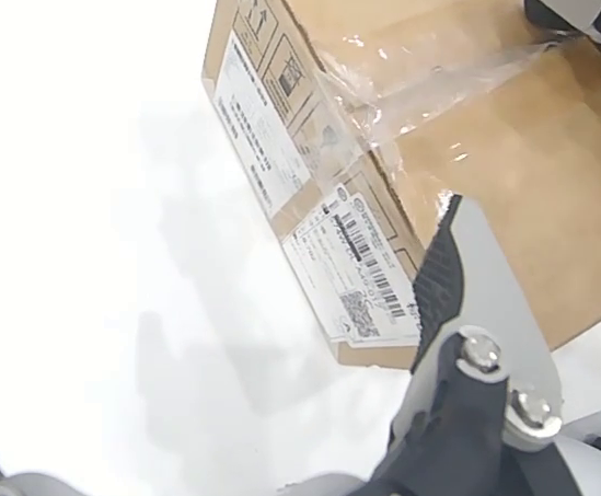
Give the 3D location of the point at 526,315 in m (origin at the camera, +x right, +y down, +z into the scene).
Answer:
(0.039, 0.012, 0.103)

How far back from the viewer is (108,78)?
0.365 m

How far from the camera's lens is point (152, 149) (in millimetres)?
364

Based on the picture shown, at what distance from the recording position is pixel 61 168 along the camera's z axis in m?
0.342

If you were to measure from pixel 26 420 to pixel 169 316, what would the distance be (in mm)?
109

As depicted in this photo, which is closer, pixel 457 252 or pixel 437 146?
pixel 457 252

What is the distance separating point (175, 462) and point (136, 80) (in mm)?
267

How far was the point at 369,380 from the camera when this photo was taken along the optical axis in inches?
14.83

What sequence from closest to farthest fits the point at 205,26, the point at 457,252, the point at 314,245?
the point at 457,252
the point at 314,245
the point at 205,26

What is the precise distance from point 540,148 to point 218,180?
0.204 metres

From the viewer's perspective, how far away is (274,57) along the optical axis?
0.260 meters

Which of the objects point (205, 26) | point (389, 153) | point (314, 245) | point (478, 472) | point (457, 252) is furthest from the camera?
point (205, 26)

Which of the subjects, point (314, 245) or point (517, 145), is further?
point (314, 245)

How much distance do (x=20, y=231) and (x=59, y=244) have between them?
2.9 centimetres

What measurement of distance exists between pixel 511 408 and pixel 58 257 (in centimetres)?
30.7

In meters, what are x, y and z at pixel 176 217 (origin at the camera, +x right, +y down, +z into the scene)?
(-0.086, -0.021, 0.360)

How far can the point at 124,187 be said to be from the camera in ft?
1.157

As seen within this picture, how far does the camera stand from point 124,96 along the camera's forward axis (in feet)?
1.201

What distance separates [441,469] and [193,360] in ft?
0.937

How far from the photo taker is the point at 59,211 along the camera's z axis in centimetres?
33.6

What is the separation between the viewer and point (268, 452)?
349 mm

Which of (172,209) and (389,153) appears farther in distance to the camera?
(172,209)

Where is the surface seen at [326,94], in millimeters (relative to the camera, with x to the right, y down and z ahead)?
(12, -69, 236)
